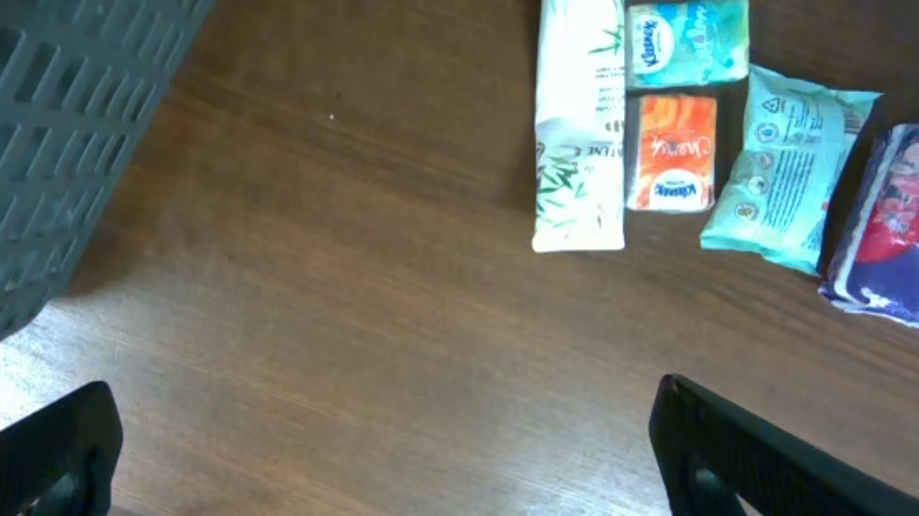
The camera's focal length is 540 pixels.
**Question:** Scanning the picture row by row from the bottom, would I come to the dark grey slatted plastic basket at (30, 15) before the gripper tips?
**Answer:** No.

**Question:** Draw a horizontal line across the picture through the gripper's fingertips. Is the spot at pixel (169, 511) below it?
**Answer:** Yes.

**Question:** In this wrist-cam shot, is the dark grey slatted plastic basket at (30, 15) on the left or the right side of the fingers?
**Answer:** It's left for the dark grey slatted plastic basket at (30, 15).

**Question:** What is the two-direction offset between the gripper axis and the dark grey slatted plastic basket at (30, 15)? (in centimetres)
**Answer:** In the gripper frame, pointing the fingers straight at the dark grey slatted plastic basket at (30, 15) calls for a shift of 13.3 centimetres to the left and 5.2 centimetres up.

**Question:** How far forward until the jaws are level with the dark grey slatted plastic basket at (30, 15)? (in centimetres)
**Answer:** Close to 14.0 centimetres.

